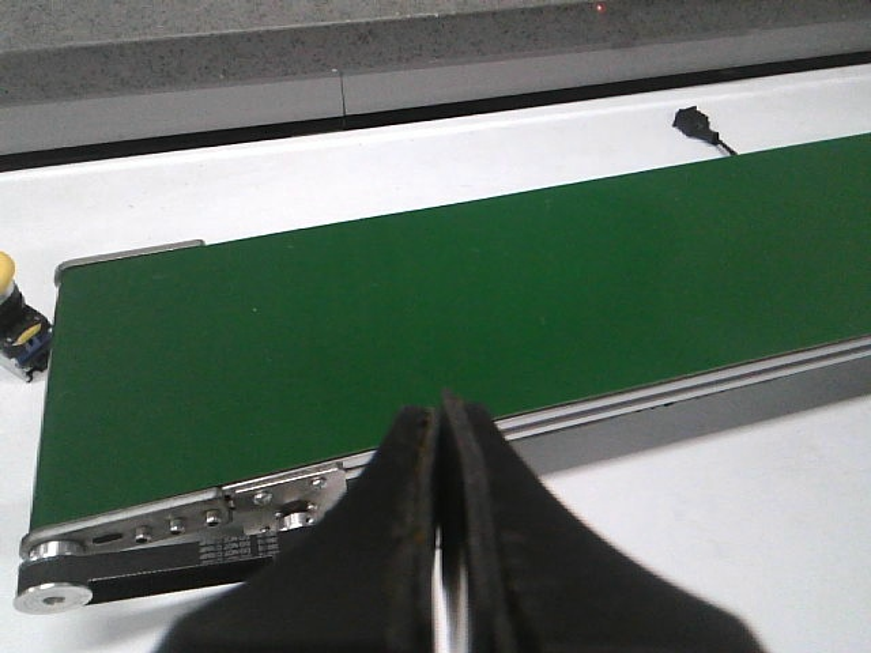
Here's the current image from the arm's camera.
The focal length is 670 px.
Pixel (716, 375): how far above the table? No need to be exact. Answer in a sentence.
Measured up from the table, pixel (716, 375) is at 6 centimetres.
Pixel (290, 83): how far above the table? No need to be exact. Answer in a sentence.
Relative to the table, the height of pixel (290, 83) is 5 centimetres.
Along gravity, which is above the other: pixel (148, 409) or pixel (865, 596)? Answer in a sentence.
The one that's higher is pixel (148, 409).
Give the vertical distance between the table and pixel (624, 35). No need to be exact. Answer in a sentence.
Pixel (624, 35) is 6 centimetres above the table.
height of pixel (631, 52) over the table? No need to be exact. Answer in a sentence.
Relative to the table, the height of pixel (631, 52) is 4 centimetres.
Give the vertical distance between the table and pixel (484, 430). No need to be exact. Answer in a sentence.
Measured up from the table, pixel (484, 430) is at 25 centimetres.
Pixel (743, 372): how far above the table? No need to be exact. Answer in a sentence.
Measured up from the table, pixel (743, 372) is at 6 centimetres.
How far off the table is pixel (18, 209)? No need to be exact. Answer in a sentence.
Pixel (18, 209) is 0 centimetres above the table.
